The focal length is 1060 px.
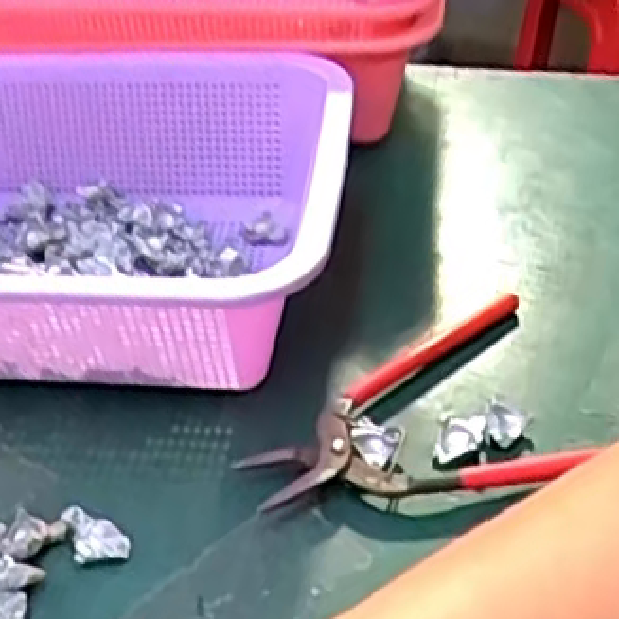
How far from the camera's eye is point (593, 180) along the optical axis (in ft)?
1.784

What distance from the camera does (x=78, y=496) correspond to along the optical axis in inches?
15.04

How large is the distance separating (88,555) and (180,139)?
9.08 inches

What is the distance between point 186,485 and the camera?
38.8 centimetres

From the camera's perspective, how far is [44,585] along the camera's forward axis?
35.1 centimetres

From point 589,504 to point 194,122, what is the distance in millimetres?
298

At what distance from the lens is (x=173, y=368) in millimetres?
412

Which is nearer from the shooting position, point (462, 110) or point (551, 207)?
point (551, 207)

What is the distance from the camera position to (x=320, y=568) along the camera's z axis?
0.356m

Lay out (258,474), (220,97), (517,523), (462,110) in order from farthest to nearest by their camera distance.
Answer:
(462,110), (220,97), (258,474), (517,523)

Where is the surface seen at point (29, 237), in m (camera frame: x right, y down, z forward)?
(-0.129, -0.033, 0.483)

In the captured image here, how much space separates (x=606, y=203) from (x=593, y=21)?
1000mm

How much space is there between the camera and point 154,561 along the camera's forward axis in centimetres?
36.1

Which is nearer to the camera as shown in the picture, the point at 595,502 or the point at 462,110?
the point at 595,502

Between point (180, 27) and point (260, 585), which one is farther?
point (180, 27)

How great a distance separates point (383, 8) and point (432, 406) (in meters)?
0.198

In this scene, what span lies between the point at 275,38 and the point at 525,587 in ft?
1.074

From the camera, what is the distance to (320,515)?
37.3 cm

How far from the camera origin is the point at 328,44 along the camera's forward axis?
51.6cm

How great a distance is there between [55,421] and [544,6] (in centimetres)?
122.3

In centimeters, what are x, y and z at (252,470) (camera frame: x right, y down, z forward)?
(-2.1, 5.8, 38.6)

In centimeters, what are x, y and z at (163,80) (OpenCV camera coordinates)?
(-6.9, -10.9, 50.3)

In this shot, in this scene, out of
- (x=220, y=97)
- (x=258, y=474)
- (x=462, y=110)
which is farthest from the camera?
(x=462, y=110)
